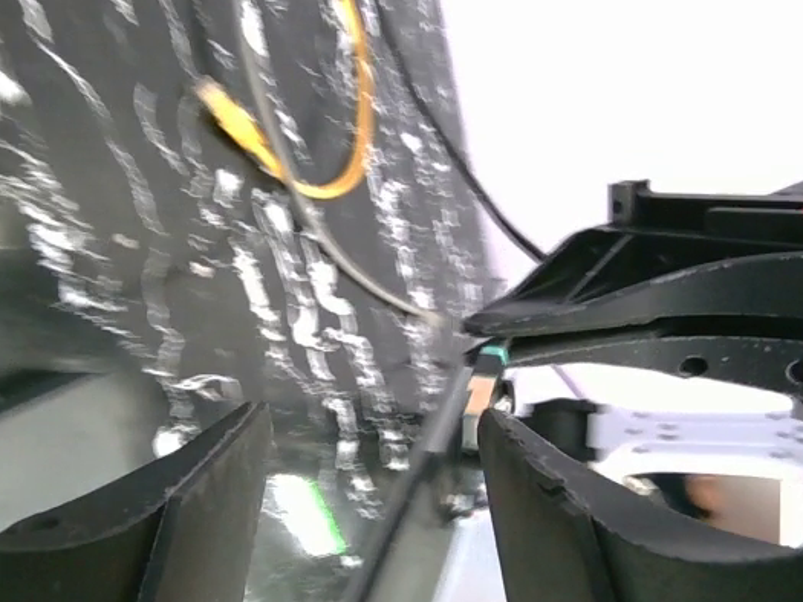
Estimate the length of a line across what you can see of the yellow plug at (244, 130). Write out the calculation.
True size: about 6.9 cm
Edge pixels: (198, 84), (282, 168)
Size in the image = sqrt((282 - 198)^2 + (168 - 84)^2) = 119 px
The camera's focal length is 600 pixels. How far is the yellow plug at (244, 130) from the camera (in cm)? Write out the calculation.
Depth = focal length * true size / size in the image = 600 * 6.9 / 119 = 34.8 cm
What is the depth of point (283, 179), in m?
0.366
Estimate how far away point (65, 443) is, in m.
0.210
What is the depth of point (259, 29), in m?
0.359
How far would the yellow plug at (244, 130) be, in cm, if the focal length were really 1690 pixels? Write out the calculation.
Depth = focal length * true size / size in the image = 1690 * 6.9 / 119 = 98.0 cm
